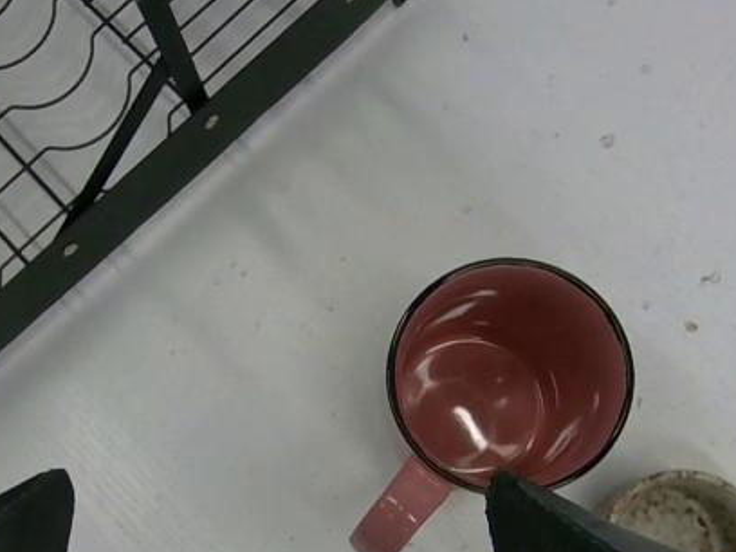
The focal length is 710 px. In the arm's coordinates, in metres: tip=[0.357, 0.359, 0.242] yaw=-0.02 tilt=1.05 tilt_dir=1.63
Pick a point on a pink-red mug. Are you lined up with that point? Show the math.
Pink-red mug: at (511, 376)
Spot straight below the gripper: (334, 488)
Error right in the picture ≈ 0.091 m
Error up in the picture ≈ 0.056 m
Picture right, in the arm's axes = (cos(yaw), sin(yaw)) = (cos(-0.02), sin(-0.02)) = (1.000, -0.020)
Picture up, in the arm's axes = (-sin(yaw), cos(yaw)) = (0.020, 1.000)
Move = error right * picture right + error up * picture up = 0.091 * (1.000, -0.020) + 0.056 * (0.020, 1.000) = (0.092, 0.054) m
Goal = tip + move = (0.357, 0.359) + (0.092, 0.054) = (0.449, 0.413) m
Length of the move = sqrt(0.092^2 + 0.054^2) = 0.107 m
Lined up (within 0.02 m)? 0.107 >= 0.02, so no
